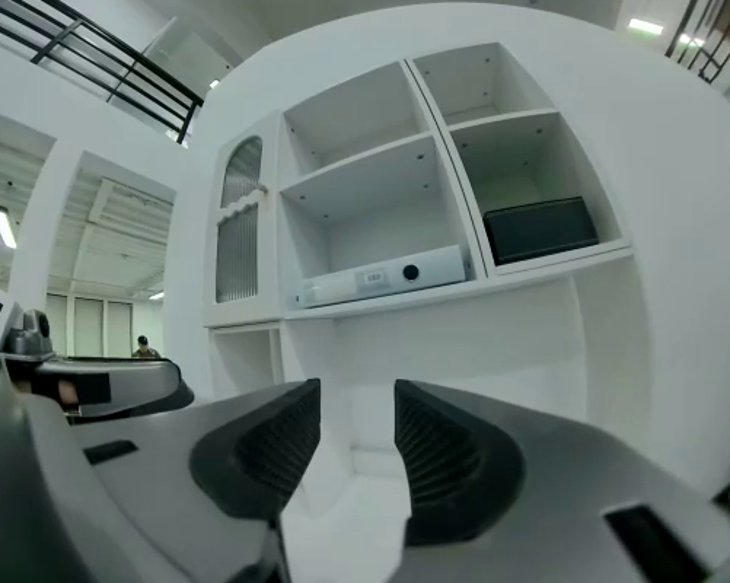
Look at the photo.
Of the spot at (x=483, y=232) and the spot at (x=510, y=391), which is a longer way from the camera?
the spot at (x=510, y=391)
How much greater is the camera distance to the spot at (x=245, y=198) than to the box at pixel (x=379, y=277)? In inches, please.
6 inches
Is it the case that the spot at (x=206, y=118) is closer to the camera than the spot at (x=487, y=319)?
no
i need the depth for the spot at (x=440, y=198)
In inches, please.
24 inches
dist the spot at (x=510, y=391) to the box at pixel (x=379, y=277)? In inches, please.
19 inches
